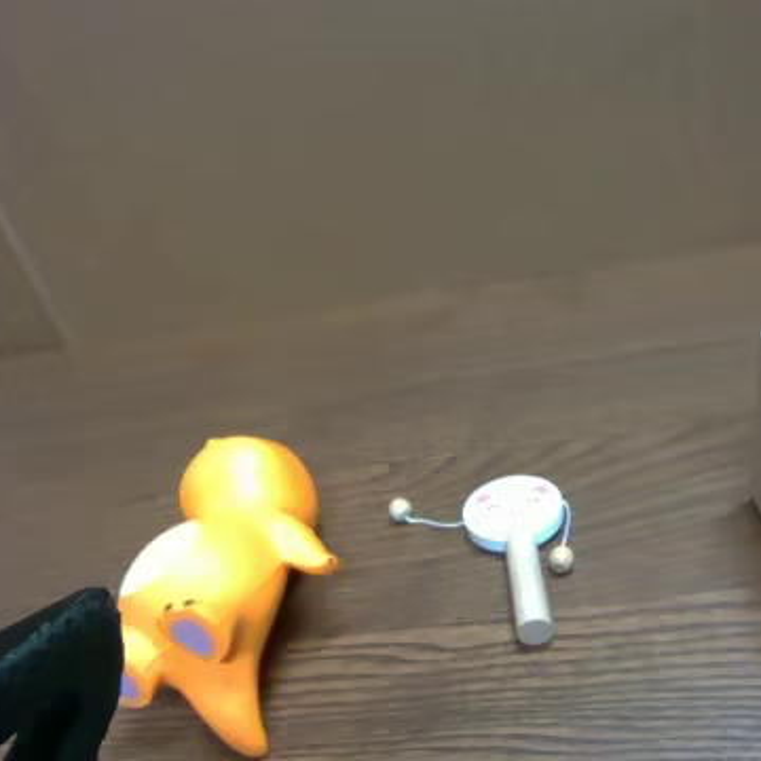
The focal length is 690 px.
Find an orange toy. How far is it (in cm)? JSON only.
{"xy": [206, 580], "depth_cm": 24.7}
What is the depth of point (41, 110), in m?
0.54
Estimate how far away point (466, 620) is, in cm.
29.8
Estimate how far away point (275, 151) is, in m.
0.55
